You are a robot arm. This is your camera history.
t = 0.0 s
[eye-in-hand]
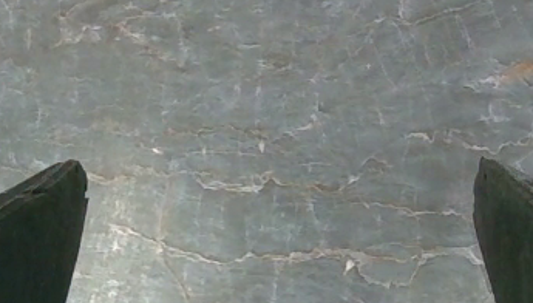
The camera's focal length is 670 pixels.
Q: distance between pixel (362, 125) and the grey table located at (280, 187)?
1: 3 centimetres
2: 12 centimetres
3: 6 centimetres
3
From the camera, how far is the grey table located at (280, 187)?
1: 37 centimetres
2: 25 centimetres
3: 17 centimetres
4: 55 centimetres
1
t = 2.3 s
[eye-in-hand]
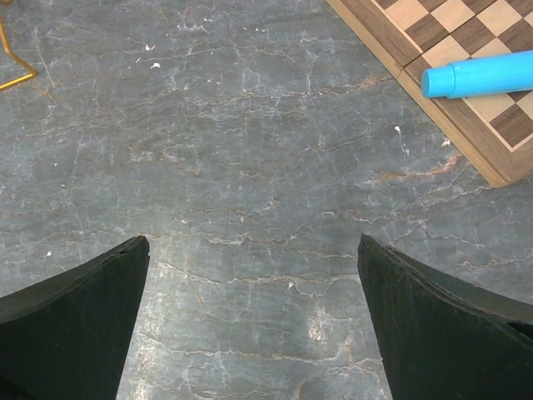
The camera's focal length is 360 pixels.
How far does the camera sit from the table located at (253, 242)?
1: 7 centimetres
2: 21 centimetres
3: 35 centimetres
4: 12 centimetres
3
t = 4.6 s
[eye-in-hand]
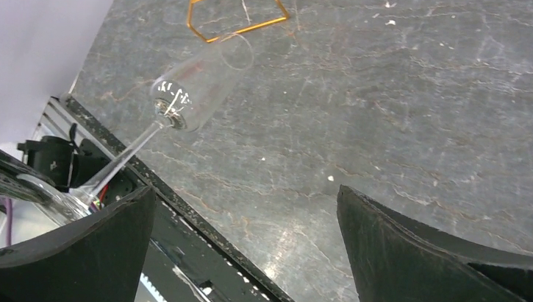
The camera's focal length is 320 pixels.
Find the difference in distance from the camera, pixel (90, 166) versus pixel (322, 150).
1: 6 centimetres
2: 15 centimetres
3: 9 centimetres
2
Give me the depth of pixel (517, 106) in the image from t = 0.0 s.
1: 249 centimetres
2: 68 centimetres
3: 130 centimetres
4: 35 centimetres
4
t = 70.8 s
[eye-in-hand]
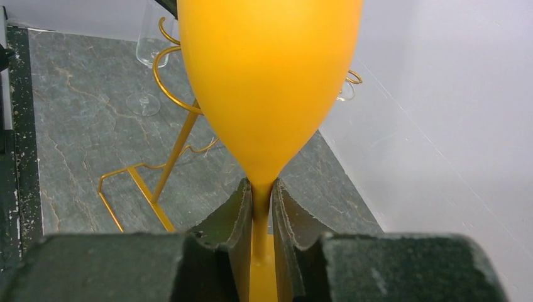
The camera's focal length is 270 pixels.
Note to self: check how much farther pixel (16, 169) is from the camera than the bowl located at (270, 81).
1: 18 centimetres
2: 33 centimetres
2
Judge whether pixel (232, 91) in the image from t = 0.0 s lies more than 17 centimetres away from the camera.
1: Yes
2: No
1
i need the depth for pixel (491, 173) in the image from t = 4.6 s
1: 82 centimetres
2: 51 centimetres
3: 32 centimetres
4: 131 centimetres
3
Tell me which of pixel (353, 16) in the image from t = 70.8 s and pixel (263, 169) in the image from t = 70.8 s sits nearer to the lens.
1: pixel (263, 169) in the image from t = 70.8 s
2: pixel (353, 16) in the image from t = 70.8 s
2
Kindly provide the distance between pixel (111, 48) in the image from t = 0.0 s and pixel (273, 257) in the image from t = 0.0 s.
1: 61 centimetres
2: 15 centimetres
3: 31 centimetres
2
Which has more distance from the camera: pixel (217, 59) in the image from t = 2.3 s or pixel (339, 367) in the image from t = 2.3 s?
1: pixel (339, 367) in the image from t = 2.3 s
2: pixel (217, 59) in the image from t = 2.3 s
2
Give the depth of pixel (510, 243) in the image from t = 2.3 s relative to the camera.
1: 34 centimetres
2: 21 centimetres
1
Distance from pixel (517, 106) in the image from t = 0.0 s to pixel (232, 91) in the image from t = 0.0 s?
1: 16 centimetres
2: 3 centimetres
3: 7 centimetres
1
